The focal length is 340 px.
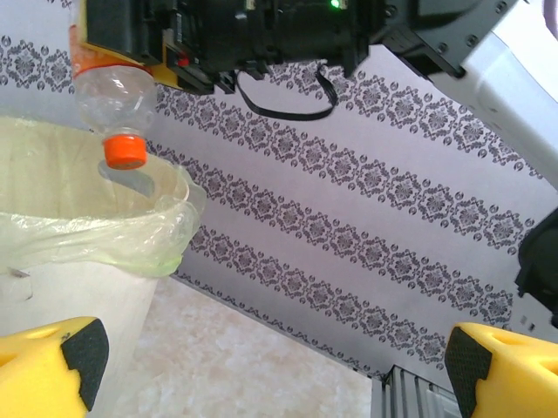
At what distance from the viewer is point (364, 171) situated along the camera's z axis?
63.5 centimetres

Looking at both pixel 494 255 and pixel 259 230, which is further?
pixel 259 230

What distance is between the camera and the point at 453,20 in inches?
7.85

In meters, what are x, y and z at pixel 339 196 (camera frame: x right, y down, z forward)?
(0.127, -0.030, 0.659)

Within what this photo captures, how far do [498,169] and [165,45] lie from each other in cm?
56.2

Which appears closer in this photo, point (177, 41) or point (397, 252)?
point (177, 41)

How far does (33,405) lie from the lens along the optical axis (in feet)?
0.219

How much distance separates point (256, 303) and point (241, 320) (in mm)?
97

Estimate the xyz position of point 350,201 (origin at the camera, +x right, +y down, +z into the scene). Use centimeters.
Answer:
(14.8, -2.0, 65.4)

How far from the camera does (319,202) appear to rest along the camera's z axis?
0.673m

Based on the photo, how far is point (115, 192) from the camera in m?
0.459

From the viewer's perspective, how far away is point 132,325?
34.5 cm

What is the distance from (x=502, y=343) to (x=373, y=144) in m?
0.578

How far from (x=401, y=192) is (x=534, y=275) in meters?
0.334

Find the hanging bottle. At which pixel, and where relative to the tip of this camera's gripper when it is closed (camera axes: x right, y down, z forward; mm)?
[113,97], offset (-119, -119, 158)

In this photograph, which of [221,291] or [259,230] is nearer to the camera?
[259,230]

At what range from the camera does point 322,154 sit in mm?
652

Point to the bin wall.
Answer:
[78, 295]

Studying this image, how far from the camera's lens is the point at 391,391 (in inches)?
25.25
